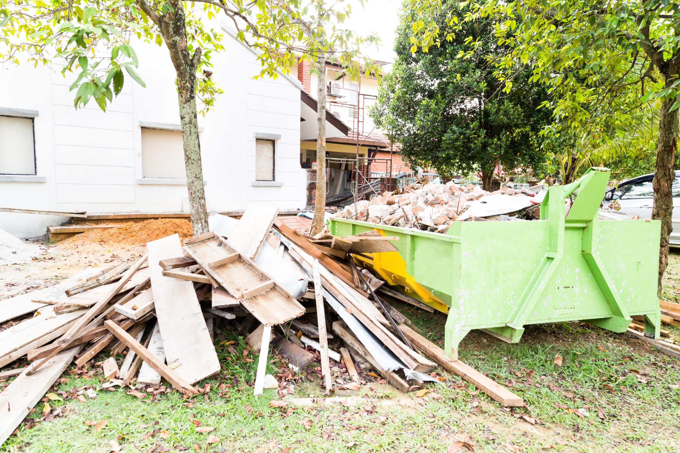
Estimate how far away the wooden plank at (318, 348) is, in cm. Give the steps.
Edges: (301, 337), (340, 358)
Real size: about 43.8 cm
Apparent size = sqrt((340 - 301)^2 + (358 - 337)^2) = 44 px
Focal length: about 380 px
Depth = focal length * real size / apparent size = 380 * 43.8 / 44 = 378.3 cm
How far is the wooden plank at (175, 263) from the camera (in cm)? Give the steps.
Edges: (159, 265), (194, 259)
Real size: about 36.7 cm
Apparent size = sqrt((194 - 159)^2 + (265 - 259)^2) = 36 px
Depth = focal length * real size / apparent size = 380 * 36.7 / 36 = 387.4 cm
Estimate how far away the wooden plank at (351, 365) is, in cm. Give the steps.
Edges: (342, 347), (357, 383)
Real size: about 35.6 cm
Apparent size = sqrt((357 - 342)^2 + (383 - 347)^2) = 39 px
Depth = focal length * real size / apparent size = 380 * 35.6 / 39 = 346.9 cm
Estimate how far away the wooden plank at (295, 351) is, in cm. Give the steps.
Edges: (277, 338), (313, 360)
Real size: about 38.9 cm
Apparent size = sqrt((313 - 277)^2 + (360 - 338)^2) = 42 px
Depth = focal length * real size / apparent size = 380 * 38.9 / 42 = 352.0 cm
